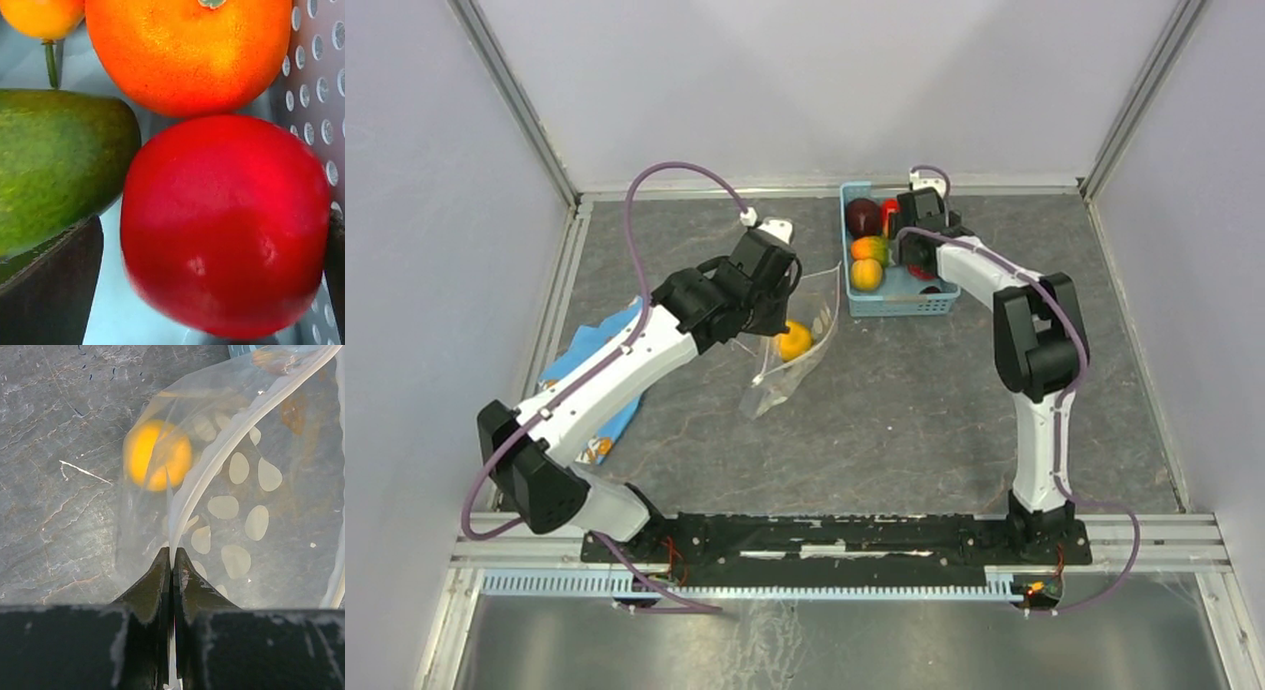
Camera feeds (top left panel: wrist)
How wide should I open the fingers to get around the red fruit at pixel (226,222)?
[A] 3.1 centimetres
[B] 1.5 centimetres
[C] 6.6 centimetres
C
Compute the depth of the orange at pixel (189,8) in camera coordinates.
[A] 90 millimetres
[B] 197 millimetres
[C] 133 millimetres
C
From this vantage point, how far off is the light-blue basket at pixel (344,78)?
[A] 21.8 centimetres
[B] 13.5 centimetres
B
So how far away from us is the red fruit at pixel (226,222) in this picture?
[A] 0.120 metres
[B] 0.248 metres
A
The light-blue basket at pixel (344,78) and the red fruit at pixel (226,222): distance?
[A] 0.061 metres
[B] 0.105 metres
A
